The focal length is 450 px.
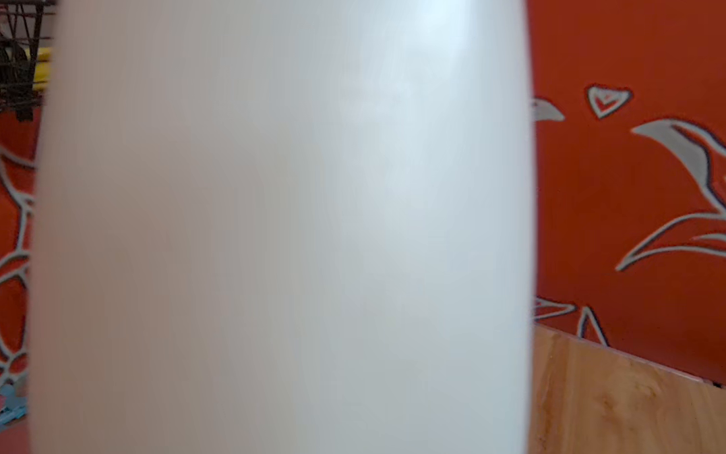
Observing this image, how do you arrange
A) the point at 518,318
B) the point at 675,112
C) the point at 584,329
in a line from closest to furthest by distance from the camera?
the point at 518,318
the point at 675,112
the point at 584,329

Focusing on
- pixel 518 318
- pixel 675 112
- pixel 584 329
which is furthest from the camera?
pixel 584 329

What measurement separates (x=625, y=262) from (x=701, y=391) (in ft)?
0.525

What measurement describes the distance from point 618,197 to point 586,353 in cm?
18.3

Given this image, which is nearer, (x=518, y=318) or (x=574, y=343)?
(x=518, y=318)

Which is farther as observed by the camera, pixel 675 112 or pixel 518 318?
pixel 675 112

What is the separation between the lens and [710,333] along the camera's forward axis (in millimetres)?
634

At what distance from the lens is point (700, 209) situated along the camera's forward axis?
59.7 cm

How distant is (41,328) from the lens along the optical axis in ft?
0.192

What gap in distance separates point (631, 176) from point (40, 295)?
25.96 inches

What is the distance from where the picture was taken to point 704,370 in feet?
2.132

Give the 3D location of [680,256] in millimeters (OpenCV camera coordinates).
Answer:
(372, 38, 619)

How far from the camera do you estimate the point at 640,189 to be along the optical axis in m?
0.612

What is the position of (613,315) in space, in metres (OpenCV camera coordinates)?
(0.327, 0.116, 0.668)

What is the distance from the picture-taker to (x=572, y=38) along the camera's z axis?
588mm

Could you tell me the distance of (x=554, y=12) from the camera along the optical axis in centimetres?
58.7

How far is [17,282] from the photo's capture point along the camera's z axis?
0.390 meters

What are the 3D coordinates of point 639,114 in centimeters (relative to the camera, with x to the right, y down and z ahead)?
(30.2, -11.4, 58.9)

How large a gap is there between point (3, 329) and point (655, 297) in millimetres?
758

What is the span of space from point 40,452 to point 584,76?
0.642 m

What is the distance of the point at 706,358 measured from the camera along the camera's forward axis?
25.39 inches

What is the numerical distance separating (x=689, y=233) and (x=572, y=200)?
0.125 metres
